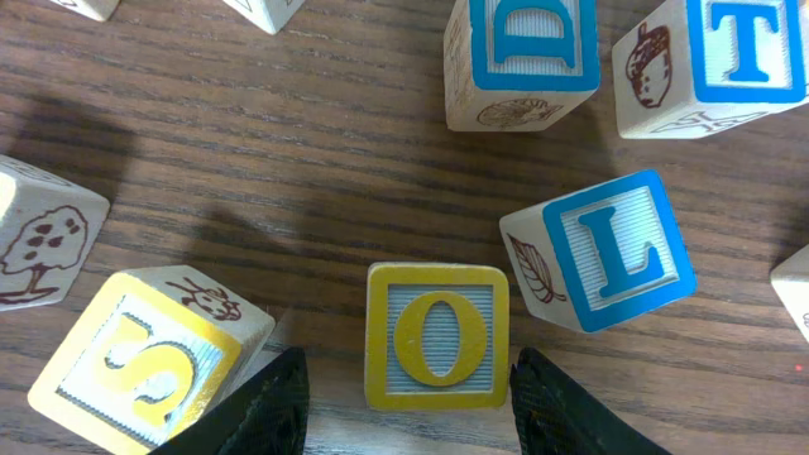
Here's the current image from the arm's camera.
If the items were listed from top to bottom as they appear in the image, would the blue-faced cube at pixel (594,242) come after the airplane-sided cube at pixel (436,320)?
no
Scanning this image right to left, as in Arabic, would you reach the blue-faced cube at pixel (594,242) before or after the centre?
before
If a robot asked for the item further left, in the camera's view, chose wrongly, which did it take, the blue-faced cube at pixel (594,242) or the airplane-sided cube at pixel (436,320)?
the blue-faced cube
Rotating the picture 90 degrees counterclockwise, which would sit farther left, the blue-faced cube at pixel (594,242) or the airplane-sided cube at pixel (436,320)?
the blue-faced cube
